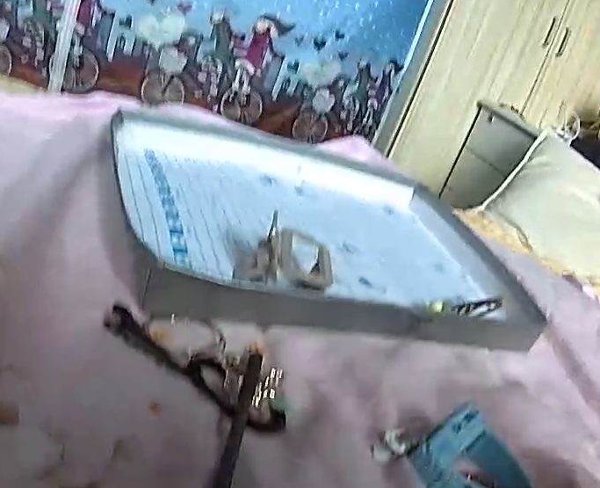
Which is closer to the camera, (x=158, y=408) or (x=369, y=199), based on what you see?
(x=158, y=408)

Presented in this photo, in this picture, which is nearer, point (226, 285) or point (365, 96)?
point (226, 285)

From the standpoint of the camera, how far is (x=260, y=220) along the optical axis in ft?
1.39

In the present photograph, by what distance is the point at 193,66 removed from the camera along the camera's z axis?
107.7 cm

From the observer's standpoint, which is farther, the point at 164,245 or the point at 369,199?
the point at 369,199

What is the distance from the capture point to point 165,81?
107.6 cm

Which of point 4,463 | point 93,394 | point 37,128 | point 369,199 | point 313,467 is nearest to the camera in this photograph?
point 4,463

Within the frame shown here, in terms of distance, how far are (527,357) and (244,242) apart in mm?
264

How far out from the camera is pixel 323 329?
331 mm

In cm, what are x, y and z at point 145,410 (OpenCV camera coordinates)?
(-5.9, 6.4, 19.6)

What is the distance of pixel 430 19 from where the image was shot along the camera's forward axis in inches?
49.68

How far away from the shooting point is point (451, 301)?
0.45 metres

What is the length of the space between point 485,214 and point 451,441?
0.81 m

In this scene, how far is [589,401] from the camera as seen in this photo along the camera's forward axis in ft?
1.32

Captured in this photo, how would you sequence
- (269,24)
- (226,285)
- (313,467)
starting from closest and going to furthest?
(313,467)
(226,285)
(269,24)

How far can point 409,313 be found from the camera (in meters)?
0.35

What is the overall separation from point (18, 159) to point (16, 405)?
0.24m

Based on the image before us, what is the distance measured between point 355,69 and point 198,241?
0.97 meters

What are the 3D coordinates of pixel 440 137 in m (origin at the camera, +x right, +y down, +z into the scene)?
(0.393, -0.300, 1.441)

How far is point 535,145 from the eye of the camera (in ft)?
3.58

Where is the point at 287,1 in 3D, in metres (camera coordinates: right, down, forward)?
(-0.001, -0.516, 1.067)

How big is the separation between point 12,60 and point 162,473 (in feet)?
3.45

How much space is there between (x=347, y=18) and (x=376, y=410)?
3.408 ft
